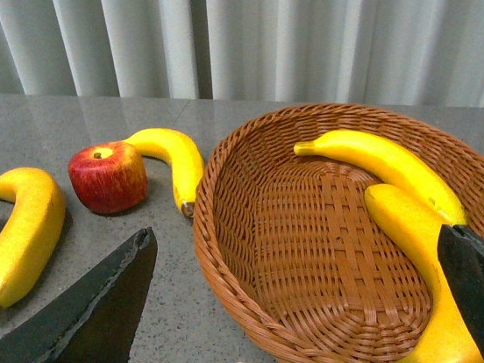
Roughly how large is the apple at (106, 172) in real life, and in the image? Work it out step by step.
Real size ≈ 7.2 cm
Edges: (99, 144), (117, 211)
Size in pixels = √((117 − 99)² + (211 − 144)²) = 69 px
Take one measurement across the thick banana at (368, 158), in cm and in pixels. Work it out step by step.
Real size ≈ 15.9 cm
Edges: (319, 136), (458, 198)
Size in pixels = √((458 − 319)² + (198 − 136)²) = 152 px
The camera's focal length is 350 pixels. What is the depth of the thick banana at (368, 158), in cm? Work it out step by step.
Depth = focal length × real size / size in pixels = 350 × 15.9 / 152 = 36.6 cm
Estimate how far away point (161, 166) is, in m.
0.43
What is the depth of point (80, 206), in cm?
36.3
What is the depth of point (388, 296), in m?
0.26
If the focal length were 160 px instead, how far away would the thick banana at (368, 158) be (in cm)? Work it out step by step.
Depth = focal length × real size / size in pixels = 160 × 15.9 / 152 = 16.7 cm
